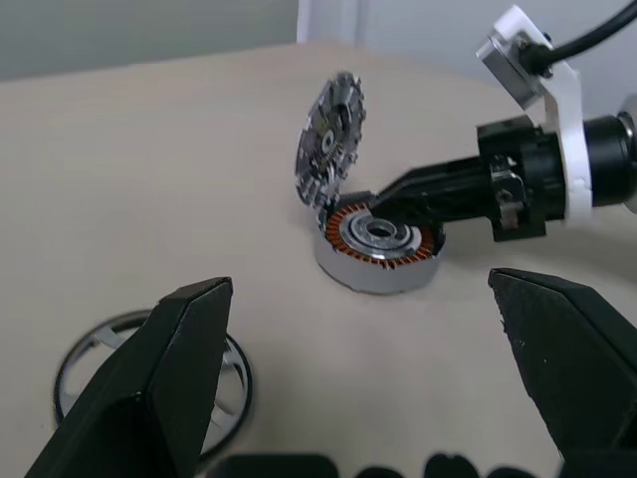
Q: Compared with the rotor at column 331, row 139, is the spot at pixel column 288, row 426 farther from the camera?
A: No.
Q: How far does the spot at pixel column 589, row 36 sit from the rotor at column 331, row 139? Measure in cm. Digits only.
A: 13.8
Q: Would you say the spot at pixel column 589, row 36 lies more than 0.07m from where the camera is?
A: Yes.
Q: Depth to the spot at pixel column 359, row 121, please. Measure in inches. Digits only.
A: 10.6
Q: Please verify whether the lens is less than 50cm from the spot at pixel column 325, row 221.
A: Yes.
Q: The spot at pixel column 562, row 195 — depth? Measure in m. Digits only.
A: 0.197
